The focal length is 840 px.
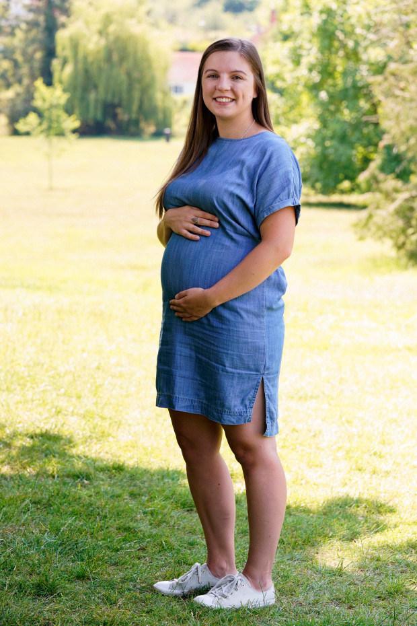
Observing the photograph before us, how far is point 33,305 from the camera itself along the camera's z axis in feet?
30.5

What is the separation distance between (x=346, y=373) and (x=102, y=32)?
154 feet

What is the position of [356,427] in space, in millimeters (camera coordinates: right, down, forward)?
(948, 733, 5402)

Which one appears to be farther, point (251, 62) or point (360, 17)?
point (360, 17)

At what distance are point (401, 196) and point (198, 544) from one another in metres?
10.2

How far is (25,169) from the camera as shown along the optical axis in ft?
129

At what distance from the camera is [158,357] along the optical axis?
293 centimetres

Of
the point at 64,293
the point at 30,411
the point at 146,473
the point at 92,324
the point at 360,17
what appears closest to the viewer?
the point at 146,473

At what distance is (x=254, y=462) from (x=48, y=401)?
10.2ft

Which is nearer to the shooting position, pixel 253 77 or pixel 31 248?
pixel 253 77

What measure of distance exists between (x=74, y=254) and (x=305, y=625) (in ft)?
43.1

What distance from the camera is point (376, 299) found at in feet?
34.1

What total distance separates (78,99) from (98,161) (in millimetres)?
9482

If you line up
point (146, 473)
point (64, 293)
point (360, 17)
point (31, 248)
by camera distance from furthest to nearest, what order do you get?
1. point (360, 17)
2. point (31, 248)
3. point (64, 293)
4. point (146, 473)

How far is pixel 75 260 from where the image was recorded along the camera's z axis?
14555 mm

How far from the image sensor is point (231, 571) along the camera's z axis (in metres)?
3.03

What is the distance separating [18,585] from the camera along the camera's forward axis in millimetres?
3051

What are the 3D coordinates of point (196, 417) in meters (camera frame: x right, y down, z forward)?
(-0.04, 0.35, 2.86)

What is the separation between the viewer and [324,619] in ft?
9.42

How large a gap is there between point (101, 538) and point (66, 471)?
3.07ft

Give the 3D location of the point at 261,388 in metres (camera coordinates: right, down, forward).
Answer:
(0.17, 0.25, 2.78)

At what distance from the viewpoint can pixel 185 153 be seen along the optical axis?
2.93m

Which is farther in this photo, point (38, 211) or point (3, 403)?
point (38, 211)
